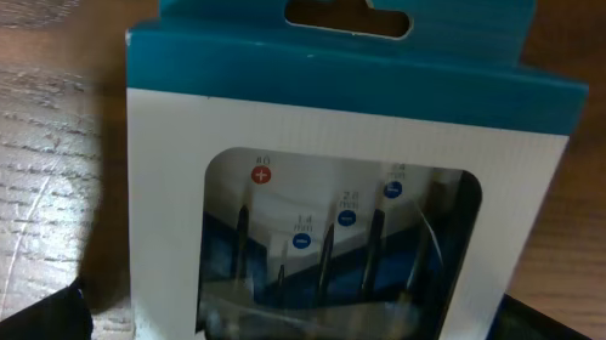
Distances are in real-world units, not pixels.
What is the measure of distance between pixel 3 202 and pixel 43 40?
0.128 ft

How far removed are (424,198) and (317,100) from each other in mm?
35

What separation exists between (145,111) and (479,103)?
5.3 cm

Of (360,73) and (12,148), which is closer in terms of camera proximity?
(360,73)

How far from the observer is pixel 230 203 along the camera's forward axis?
8.2cm

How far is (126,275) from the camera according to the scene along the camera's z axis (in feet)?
0.31

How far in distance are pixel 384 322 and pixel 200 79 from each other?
6.2 cm

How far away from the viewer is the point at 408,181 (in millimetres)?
82

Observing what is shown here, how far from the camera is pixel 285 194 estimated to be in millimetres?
82

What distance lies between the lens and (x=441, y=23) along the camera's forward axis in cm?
8.0

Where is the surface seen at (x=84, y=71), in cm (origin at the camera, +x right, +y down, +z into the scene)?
(-4.5, -2.1, 7.9)

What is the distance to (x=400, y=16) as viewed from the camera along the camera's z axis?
8.2 centimetres

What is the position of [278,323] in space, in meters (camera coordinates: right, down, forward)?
(-0.005, 0.033, 0.083)

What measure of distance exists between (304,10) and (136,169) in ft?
0.15

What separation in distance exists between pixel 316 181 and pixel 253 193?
1.3cm

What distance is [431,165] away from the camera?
2.71 inches

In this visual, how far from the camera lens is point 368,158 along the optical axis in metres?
0.07

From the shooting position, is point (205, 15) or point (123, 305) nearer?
point (205, 15)

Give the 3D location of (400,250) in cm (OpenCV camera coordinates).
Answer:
(2.0, 1.7, 8.5)

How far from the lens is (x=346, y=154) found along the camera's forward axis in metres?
0.07
